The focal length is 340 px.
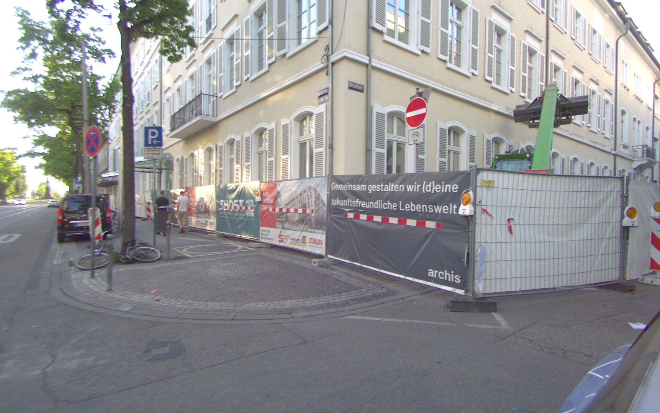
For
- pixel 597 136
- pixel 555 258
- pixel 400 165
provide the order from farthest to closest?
pixel 597 136 > pixel 400 165 > pixel 555 258

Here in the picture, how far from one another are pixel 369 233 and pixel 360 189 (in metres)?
0.85

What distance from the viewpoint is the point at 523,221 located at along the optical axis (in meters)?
5.29

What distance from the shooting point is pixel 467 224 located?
506cm

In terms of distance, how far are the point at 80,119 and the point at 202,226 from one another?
49.8ft

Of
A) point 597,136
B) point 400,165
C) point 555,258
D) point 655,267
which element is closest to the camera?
point 555,258

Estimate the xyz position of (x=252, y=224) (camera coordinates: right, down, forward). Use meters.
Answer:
(-2.35, 0.67, 11.00)

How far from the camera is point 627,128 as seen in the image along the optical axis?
81.1 ft

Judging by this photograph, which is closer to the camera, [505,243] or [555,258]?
[505,243]

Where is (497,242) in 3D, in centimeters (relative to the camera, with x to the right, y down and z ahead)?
(255, 56, 507)

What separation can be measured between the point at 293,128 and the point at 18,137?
55370 millimetres

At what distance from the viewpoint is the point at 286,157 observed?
1035cm

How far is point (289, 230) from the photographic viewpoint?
9206 mm

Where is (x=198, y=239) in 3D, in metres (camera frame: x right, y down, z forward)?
(-4.69, 1.29, 12.59)

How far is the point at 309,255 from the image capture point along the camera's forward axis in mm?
8628

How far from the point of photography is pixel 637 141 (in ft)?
83.9

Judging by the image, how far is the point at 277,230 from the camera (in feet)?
32.0

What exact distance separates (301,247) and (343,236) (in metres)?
1.78

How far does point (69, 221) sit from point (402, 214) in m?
12.8

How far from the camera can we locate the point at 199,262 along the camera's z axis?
8.00 metres

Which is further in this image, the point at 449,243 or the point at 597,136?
the point at 597,136

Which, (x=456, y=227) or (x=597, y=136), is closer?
(x=456, y=227)

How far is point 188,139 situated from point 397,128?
1312 cm
